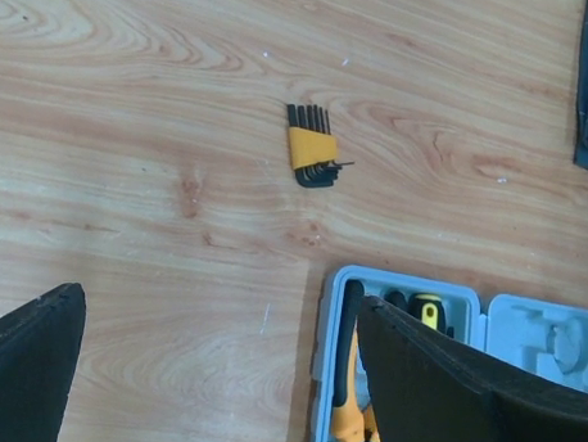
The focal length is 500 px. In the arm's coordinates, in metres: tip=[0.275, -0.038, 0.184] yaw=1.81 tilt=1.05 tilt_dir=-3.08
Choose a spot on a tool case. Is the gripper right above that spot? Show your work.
Tool case: at (553, 341)
Where the gripper would land: (141, 306)
Error right in the picture ≈ 0.328 m
Error up in the picture ≈ -0.020 m
Picture right, in the arm's axes = (cos(yaw), sin(yaw)) = (cos(1.81), sin(1.81)) = (-0.237, 0.972)
Picture up, in the arm's axes = (-sin(yaw), cos(yaw)) = (-0.972, -0.237)
Move = error right × picture right + error up × picture up = 0.328 × (-0.237, 0.972) + (-0.020) × (-0.972, -0.237) = (-0.058, 0.324) m
New position = tip + move = (0.275, -0.038) + (-0.058, 0.324) = (0.217, 0.286) m
Distance to move = √((-0.058)² + 0.324²) = 0.329 m
Lined up (within 0.02 m)? 0.329 ≥ 0.02, so no
